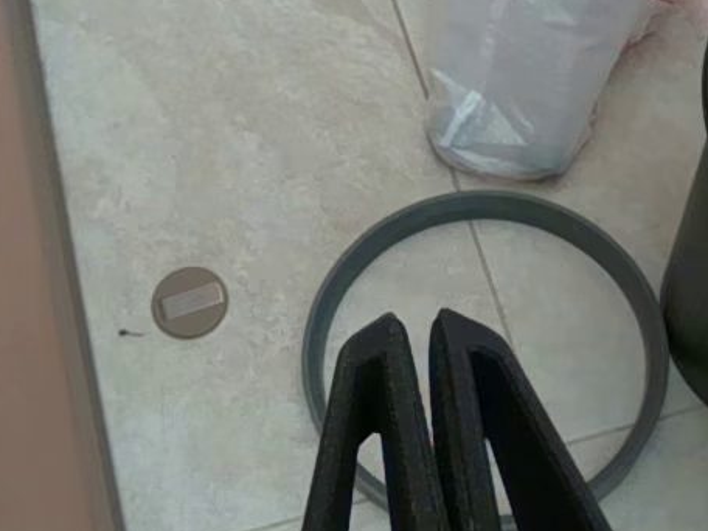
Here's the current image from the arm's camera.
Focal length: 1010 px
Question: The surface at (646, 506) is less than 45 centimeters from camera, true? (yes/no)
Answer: no

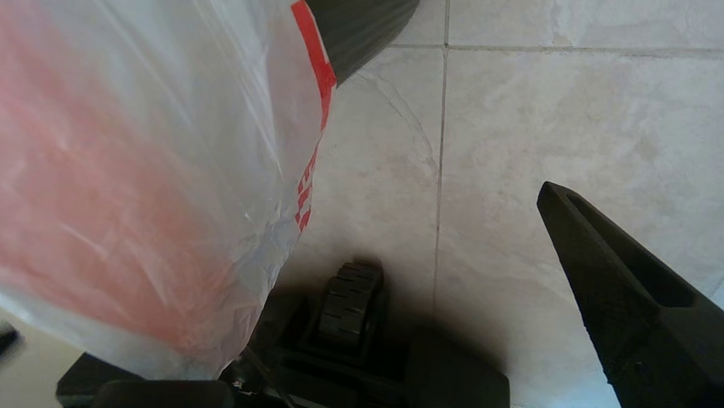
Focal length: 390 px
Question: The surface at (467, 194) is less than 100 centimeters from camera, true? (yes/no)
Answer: yes

